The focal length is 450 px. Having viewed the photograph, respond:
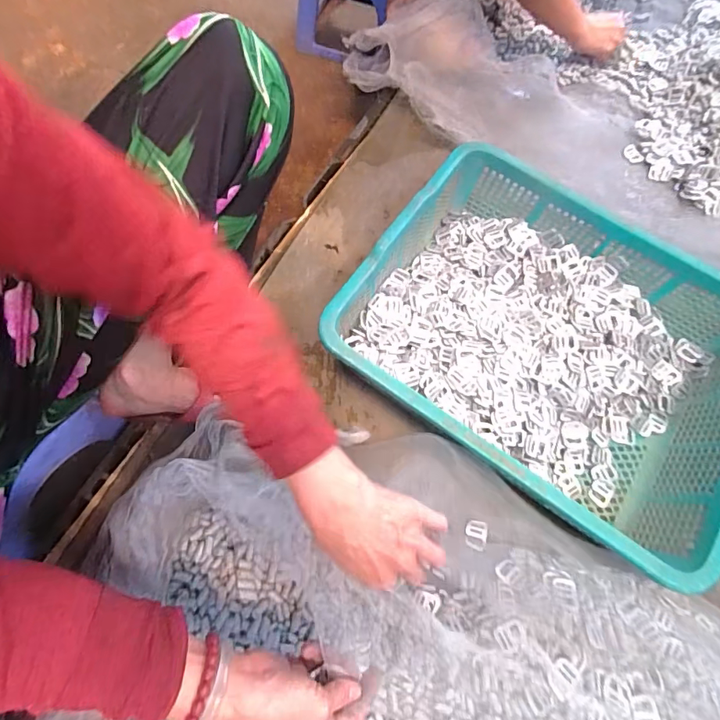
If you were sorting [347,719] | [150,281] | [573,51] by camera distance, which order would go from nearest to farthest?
[150,281] < [347,719] < [573,51]

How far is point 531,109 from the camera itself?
82.4 cm

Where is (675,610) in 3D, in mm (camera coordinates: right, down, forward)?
(350, 278, 540)

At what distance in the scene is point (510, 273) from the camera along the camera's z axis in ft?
2.14

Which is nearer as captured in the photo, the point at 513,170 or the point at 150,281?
the point at 150,281

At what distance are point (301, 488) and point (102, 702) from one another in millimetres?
190

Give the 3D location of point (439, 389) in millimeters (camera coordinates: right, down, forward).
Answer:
(99, 36, 581)

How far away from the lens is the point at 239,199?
1.219 ft

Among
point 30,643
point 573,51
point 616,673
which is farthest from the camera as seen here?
point 573,51

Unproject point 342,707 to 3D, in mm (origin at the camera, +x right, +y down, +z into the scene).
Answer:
(-17, 287, 391)

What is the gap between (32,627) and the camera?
293mm

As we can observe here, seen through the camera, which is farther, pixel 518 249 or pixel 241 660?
pixel 518 249

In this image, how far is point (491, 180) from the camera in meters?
0.65

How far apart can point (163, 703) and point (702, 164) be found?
104.6cm

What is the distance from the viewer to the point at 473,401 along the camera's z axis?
0.58 meters

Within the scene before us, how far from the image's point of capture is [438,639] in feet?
1.68

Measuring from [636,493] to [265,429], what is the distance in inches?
21.14

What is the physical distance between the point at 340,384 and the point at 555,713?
40.8cm

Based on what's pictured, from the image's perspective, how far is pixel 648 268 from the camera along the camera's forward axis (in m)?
0.64

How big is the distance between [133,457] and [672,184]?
3.173 ft

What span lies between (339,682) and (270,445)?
227mm

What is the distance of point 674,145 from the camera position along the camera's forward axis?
82.0cm
